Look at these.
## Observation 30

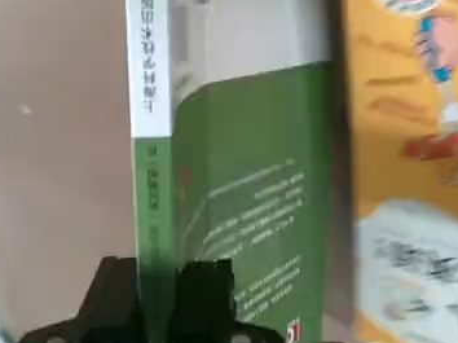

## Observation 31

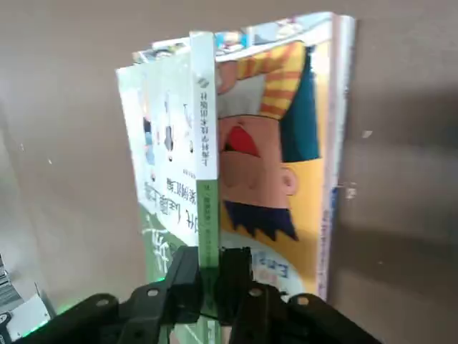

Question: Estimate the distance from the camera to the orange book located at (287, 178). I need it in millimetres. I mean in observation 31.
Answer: That's 178 mm.

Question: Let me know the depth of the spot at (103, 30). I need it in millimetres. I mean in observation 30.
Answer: Close to 383 mm.

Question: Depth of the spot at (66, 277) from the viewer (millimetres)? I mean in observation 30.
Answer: Roughly 651 mm.

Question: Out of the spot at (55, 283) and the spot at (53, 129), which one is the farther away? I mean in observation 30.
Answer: The farther one is the spot at (55, 283).

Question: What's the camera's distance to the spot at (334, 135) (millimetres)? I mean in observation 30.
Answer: Its depth is about 270 mm.

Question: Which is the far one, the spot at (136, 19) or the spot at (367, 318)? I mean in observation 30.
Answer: The more distant is the spot at (367, 318).

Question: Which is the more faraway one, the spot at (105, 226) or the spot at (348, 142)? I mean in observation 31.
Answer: It's the spot at (105, 226).

